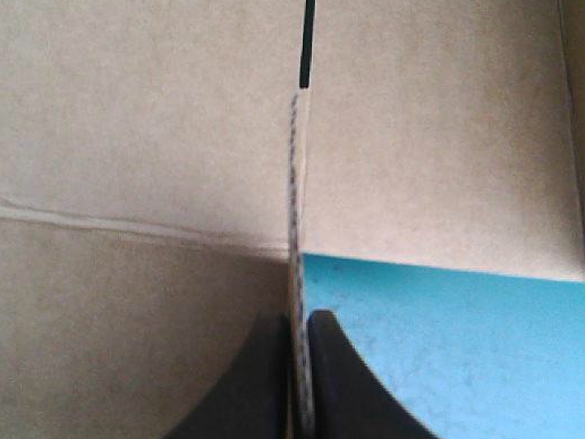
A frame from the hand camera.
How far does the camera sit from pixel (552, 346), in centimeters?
It's about 27.0 centimeters away.

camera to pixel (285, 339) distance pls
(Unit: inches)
4.2 inches from the camera.

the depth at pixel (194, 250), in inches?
Its depth is about 8.6 inches.

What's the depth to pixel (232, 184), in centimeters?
Maybe 22.9 centimeters.

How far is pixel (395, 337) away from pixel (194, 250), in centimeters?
Close to 9.4 centimeters.

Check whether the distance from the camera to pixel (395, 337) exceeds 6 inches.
yep

